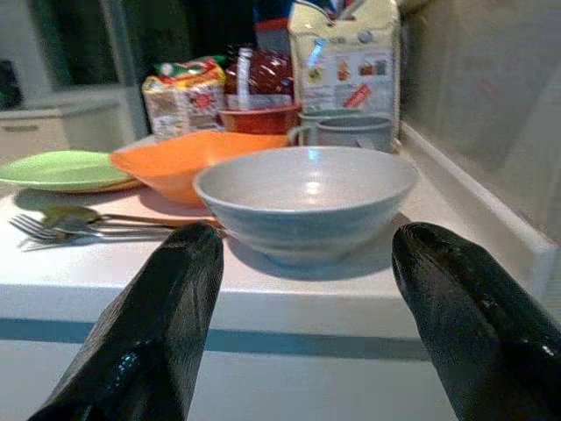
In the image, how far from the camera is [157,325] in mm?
59

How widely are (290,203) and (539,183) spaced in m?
0.18

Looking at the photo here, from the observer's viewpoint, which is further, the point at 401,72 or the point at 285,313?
the point at 401,72

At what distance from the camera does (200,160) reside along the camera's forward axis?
482mm

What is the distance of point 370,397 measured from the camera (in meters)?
0.28

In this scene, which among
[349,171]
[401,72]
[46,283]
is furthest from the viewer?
[401,72]

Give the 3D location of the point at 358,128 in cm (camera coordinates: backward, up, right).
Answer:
(-34.5, 7.5, 7.6)

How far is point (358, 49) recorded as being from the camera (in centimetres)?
49.8

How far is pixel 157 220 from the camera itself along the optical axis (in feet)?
1.13

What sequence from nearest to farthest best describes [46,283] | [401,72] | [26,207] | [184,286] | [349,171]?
[184,286]
[46,283]
[349,171]
[26,207]
[401,72]

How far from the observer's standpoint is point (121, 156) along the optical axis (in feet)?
1.35

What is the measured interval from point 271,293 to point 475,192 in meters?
0.19

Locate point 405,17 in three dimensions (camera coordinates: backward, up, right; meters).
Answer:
(-0.526, 0.281, 0.186)

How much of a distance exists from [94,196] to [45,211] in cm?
8.4

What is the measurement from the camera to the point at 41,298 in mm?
268

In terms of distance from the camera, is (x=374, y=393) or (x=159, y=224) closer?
(x=374, y=393)

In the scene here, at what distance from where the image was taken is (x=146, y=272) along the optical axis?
0.234 feet

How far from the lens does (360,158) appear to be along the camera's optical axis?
12.53 inches

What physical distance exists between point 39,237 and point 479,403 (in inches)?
14.89

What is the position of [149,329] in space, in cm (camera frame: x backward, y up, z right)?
(-5.9, -2.1, -2.2)

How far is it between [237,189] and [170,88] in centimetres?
44.0

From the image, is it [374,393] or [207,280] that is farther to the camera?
[374,393]
